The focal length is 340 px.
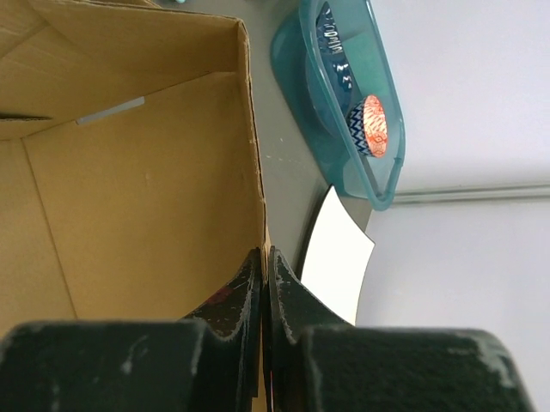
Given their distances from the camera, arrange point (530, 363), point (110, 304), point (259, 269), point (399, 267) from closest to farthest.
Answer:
point (259, 269) → point (110, 304) → point (530, 363) → point (399, 267)

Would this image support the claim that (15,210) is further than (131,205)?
Yes

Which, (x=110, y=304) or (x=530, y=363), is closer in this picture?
(x=110, y=304)

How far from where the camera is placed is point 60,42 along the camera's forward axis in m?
0.12

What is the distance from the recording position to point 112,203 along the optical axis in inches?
7.69

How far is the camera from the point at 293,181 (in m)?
0.50

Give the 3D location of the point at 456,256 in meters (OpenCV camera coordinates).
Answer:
(0.353, 0.092, 0.649)

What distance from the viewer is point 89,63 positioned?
13.5cm

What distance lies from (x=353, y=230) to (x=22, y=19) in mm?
570

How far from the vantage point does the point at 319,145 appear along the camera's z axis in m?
0.52

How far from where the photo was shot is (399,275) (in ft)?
2.23

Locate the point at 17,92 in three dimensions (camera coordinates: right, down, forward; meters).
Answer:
(-0.113, -0.052, 0.147)

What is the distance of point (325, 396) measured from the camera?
2.9 cm

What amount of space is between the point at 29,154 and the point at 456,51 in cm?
61.4

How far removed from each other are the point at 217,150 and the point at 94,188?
8.5 cm

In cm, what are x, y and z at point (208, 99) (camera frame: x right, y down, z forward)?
(-3.2, -5.3, 16.2)

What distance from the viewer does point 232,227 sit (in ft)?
0.56

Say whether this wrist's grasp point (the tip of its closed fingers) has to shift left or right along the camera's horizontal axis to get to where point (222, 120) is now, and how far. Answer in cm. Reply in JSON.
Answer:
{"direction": "left", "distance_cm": 2.2}

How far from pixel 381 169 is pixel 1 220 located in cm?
59.0

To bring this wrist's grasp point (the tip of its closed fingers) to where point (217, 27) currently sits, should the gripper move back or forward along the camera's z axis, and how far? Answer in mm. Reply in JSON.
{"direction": "back", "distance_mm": 23}

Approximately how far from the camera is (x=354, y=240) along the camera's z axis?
62.2 cm

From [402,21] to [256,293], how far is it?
0.61 m

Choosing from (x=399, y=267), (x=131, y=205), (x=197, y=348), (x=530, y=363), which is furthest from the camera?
(x=399, y=267)

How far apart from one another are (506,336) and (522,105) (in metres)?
0.39

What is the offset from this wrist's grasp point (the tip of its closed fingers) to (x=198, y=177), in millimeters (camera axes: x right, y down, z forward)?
(-36, -36, 25)

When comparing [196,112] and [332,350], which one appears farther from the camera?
[196,112]

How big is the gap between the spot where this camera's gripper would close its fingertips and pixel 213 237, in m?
0.04
